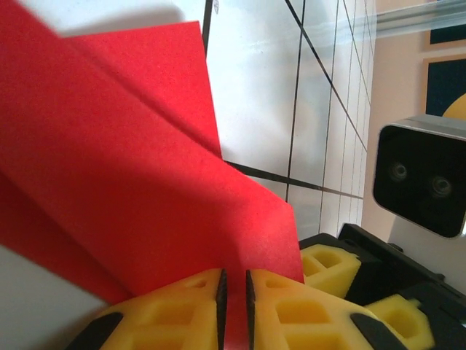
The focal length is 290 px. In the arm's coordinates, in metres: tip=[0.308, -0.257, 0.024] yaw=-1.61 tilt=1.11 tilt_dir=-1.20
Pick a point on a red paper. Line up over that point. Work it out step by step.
Red paper: pixel (131, 181)
Where the gripper would land: (232, 280)
Offset right in the picture ≈ -0.030 m
Offset up in the picture ≈ 0.035 m
Picture right, in the arm's axes = (cos(yaw), sin(yaw)) = (cos(-1.61), sin(-1.61)) = (-0.039, -0.999)
Picture up, in the arm's axes = (-sin(yaw), cos(yaw)) = (0.999, -0.039)
Move = offset right × picture right + offset up × picture up = -0.030 × (-0.039, -0.999) + 0.035 × (0.999, -0.039) = (0.036, 0.029) m
New position = tip + move = (0.308, -0.257) + (0.036, 0.029) = (0.344, -0.228) m
Length of the move = √(0.036² + 0.029²) = 0.046 m
Lined up before moving (within 0.02 m)? 0.046 ≥ 0.02, so no
